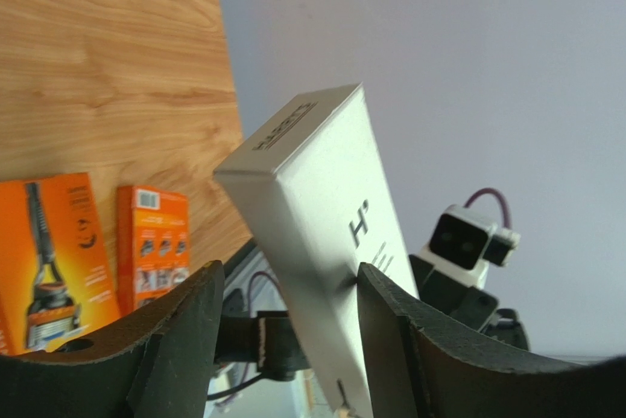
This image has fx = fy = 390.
Q1. To centre the box at [28, 221] by trimming the frame, which side should I trim, left or right?
A1. Right.

Q2. If the gripper moved right, as seen from its wrist camera, would that carry it toward the narrow orange BIC blister pack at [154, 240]?
A2. No.

Q3. If the robot turns its camera a little to the left, does the narrow orange BIC blister pack move toward the middle of the view?
A3. Yes.

